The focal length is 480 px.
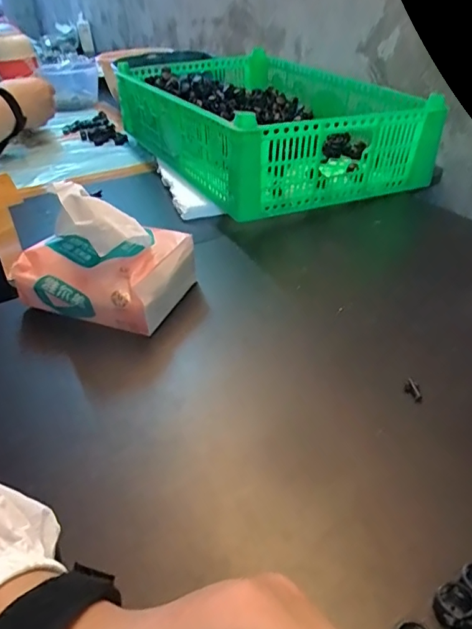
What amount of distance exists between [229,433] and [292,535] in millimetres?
81

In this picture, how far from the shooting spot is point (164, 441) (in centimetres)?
31.9

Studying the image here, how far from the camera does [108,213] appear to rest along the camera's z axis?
0.391 m

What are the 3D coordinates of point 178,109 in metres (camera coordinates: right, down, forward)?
(-0.076, -0.270, 0.635)

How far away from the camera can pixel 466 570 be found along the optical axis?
0.763 ft

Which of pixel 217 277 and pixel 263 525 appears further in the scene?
pixel 217 277

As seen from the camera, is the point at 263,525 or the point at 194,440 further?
the point at 194,440

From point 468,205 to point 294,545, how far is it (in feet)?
1.887

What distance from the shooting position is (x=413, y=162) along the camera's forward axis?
60.9cm

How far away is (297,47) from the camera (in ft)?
2.911

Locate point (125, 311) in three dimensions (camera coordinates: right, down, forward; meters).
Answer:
(-0.090, -0.002, 0.391)

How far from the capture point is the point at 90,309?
0.403 m

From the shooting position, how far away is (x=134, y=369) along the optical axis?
37.7 centimetres

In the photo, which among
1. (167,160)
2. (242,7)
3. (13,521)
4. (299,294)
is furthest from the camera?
(242,7)

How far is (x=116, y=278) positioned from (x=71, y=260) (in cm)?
4.8

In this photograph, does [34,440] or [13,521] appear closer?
[13,521]

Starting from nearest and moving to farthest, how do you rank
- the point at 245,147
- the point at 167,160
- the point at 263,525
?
the point at 263,525
the point at 245,147
the point at 167,160

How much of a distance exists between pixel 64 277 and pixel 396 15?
614mm

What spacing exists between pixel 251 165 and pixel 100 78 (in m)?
0.854

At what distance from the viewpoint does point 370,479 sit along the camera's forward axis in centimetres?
28.8

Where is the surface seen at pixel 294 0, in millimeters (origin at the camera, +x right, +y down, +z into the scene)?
(105, -559, 856)

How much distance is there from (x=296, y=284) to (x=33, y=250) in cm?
24.2

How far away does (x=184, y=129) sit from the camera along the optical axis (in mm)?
611
